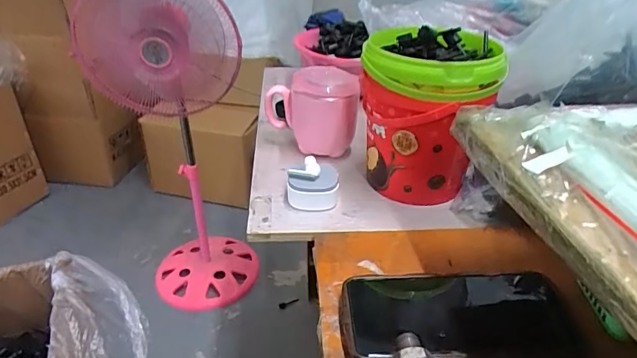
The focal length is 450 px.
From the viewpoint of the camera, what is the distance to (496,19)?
2.130ft

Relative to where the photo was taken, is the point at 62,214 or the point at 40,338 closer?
the point at 40,338

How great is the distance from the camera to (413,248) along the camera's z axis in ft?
1.33

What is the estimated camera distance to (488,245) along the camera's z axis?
404mm

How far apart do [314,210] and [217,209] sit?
1303mm

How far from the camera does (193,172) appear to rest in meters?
1.19

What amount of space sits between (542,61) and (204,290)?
1095 mm

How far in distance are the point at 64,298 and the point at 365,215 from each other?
0.52m

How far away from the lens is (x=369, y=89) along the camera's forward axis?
45.0 centimetres

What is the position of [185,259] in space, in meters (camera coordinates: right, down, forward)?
(-0.410, 0.249, 1.385)

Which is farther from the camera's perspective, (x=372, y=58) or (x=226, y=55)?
(x=226, y=55)

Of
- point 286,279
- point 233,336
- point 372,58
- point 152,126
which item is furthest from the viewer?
point 152,126

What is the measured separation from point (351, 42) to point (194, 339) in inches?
34.66

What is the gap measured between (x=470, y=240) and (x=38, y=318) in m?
0.80

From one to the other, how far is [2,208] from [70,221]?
0.708 feet

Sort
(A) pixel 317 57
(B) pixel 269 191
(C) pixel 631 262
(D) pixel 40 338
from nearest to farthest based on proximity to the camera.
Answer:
(C) pixel 631 262
(B) pixel 269 191
(A) pixel 317 57
(D) pixel 40 338

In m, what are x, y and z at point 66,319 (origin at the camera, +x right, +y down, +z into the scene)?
(-0.384, 0.214, 0.683)

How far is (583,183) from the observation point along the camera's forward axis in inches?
9.26

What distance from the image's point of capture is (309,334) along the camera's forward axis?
1.18 metres

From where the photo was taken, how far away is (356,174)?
0.51 meters

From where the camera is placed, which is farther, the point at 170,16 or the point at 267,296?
the point at 267,296

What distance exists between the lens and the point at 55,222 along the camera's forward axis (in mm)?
1639

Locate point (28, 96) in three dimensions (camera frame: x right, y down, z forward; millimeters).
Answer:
(-1086, -309, 1678)
